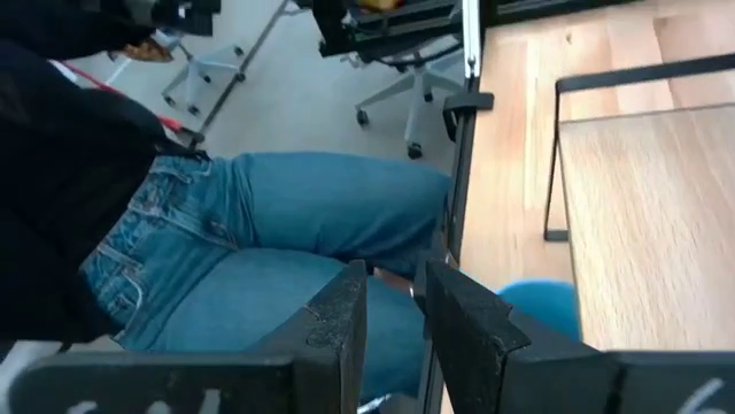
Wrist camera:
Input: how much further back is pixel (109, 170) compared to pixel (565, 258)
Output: roughly 6.7 inches
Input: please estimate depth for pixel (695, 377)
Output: roughly 1.4 inches
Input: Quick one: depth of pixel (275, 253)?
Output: roughly 22.1 inches
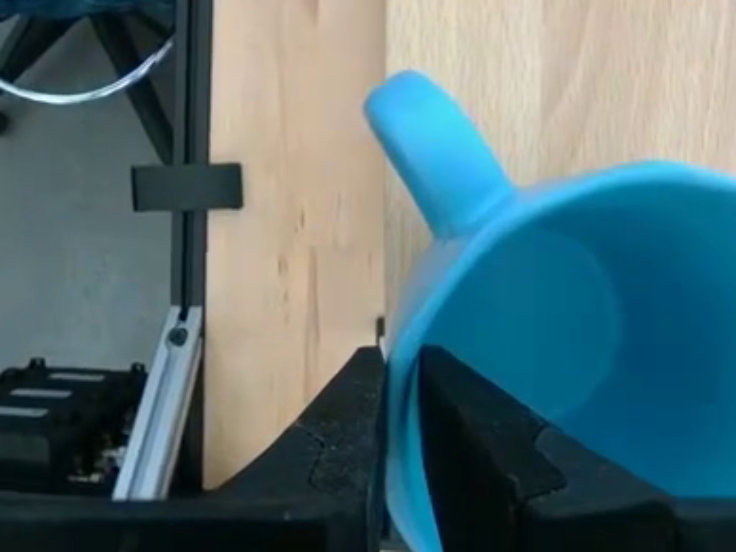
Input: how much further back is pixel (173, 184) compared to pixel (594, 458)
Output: roughly 10.1 inches
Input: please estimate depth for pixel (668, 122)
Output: roughly 7.5 inches
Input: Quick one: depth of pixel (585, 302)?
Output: roughly 6.2 inches
